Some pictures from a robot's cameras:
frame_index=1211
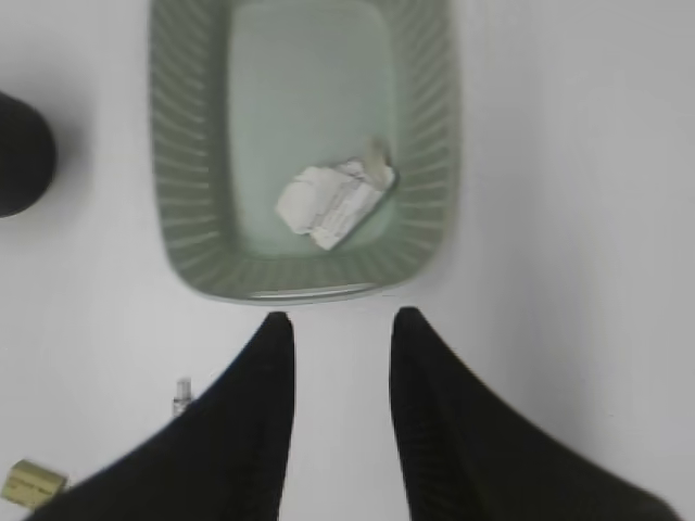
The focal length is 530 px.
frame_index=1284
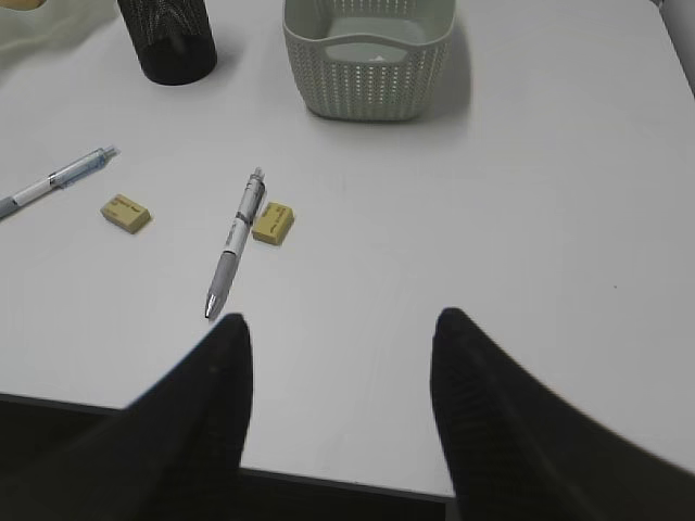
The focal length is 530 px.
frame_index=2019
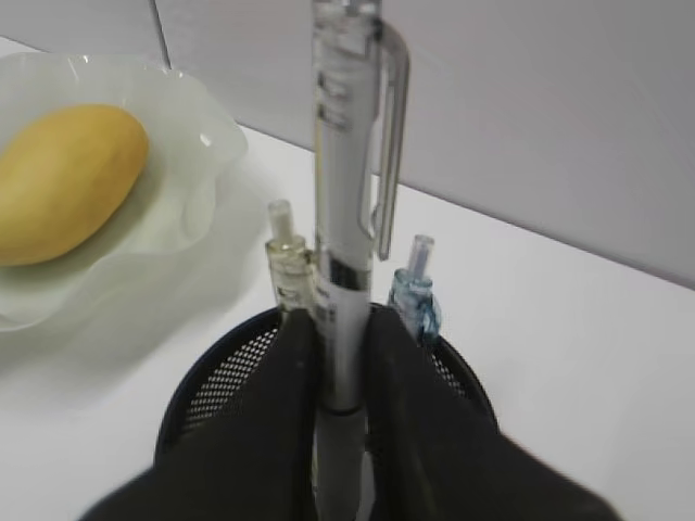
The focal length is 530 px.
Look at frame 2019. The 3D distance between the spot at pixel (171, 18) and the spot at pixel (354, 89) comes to 12.7 inches.
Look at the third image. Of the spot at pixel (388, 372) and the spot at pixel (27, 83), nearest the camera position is the spot at pixel (388, 372).
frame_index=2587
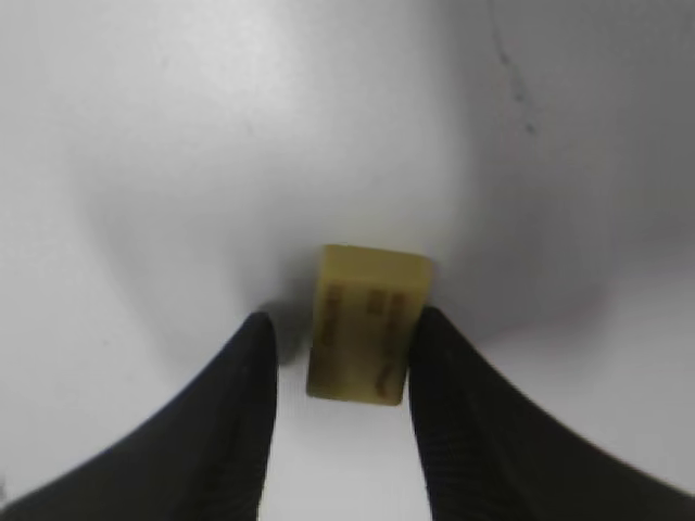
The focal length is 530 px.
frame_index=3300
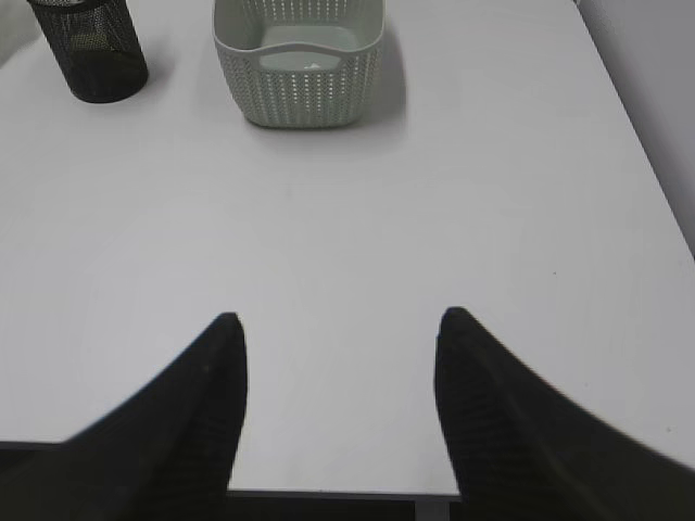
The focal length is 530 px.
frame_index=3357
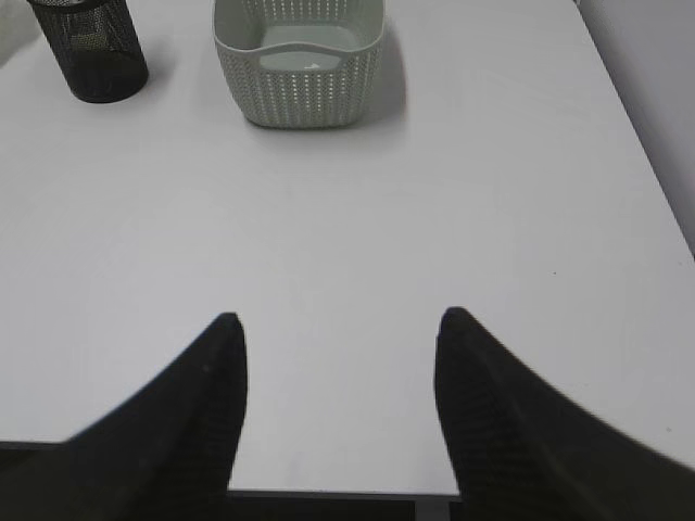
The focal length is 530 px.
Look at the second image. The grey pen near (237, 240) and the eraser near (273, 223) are 1.2 inches apart.
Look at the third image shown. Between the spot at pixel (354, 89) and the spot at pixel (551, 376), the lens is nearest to the spot at pixel (354, 89).
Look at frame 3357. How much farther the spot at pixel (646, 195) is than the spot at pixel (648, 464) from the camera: 14.8 inches.
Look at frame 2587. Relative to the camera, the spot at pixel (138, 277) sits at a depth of 4.4 inches.
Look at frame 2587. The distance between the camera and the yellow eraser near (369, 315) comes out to 4.0 inches.
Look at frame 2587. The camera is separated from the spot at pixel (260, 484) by 4.0 inches.
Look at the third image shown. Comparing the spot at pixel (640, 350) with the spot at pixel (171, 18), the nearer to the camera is the spot at pixel (640, 350).
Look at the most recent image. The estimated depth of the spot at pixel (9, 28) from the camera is 22.6 inches.
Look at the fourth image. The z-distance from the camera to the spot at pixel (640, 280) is 4.4 inches.
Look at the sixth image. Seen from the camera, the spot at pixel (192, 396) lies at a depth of 3.3 inches.
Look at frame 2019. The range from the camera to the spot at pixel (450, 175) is 12.4 inches.
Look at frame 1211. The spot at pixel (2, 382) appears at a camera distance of 13.5 inches.
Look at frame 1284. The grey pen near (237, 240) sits 15.9 inches from the camera.
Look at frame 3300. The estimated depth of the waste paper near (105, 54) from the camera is 19.1 inches.
